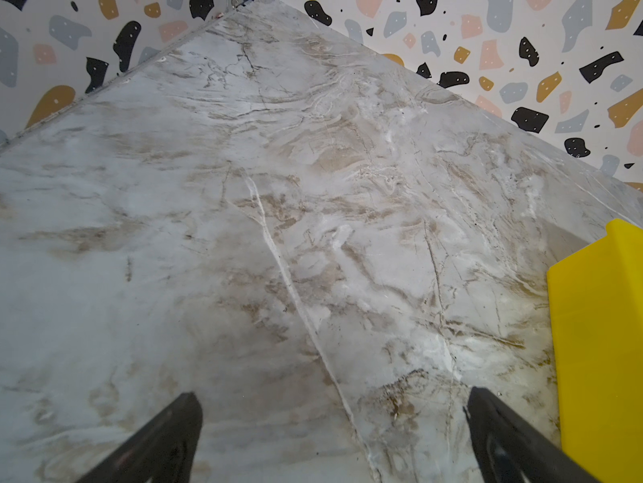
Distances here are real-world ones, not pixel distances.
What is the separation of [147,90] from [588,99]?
24.12 inches

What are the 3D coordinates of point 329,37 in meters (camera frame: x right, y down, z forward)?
(0.014, -0.293, 0.433)

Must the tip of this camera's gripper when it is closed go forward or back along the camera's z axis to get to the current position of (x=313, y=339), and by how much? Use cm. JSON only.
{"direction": "forward", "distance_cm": 10.1}

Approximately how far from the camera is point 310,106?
0.331 m

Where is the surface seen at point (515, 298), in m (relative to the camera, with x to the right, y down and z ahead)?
(0.192, 0.053, 0.255)

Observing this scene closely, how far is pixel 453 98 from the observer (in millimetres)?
437

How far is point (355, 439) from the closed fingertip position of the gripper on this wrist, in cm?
9.9

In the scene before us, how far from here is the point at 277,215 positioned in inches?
9.48

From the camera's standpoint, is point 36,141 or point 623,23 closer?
point 36,141

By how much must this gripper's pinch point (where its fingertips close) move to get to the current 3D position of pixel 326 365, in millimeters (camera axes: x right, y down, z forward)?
(-1, 26, 94)

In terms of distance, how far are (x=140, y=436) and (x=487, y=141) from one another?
47.3cm

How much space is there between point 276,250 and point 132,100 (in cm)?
19.7

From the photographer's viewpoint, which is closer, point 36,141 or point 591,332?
point 591,332

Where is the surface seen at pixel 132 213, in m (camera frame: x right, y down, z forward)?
(-0.141, -0.019, 0.212)

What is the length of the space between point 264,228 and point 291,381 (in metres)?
0.115

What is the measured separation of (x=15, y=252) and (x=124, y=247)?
0.189 ft

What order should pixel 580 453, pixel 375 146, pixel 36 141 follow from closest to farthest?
pixel 580 453, pixel 36 141, pixel 375 146

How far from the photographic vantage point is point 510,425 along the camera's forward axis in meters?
0.070

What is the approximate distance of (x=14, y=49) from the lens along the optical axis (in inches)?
10.12

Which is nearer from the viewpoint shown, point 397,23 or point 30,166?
point 30,166

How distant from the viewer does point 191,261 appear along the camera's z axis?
0.203 meters

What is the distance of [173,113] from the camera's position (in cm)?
27.3

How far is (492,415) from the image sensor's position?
0.075 m

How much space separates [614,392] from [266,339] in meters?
0.242

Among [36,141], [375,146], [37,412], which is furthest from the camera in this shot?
[375,146]

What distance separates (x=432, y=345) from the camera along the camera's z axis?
21.1 centimetres

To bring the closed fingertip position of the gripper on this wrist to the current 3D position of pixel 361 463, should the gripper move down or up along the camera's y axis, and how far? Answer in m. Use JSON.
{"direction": "down", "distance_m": 0.073}
